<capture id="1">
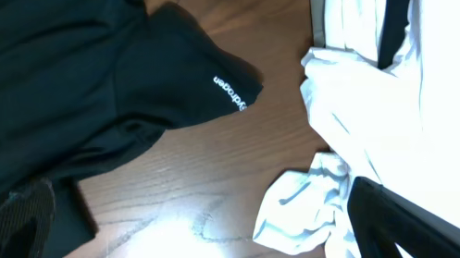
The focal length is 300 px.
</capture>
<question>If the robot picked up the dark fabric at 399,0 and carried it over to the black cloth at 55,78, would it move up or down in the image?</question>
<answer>down</answer>
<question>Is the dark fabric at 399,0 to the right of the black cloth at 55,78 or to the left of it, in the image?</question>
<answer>right</answer>
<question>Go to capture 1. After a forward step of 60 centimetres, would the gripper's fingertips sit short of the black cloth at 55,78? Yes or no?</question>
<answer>No</answer>
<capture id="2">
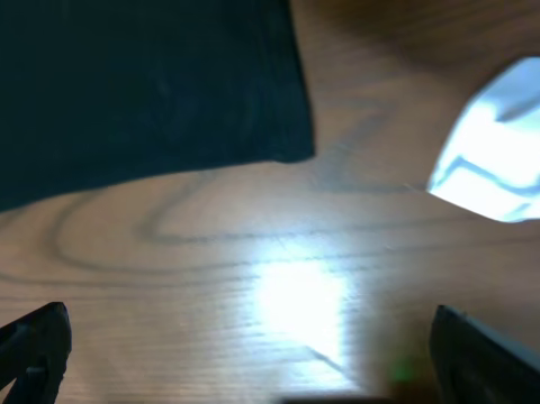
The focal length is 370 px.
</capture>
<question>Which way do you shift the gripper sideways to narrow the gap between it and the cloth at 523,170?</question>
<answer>right</answer>
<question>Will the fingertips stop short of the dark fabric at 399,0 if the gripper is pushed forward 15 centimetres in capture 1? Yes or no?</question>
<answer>Yes</answer>
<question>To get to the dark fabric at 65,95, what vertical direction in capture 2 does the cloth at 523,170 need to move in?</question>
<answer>up</answer>
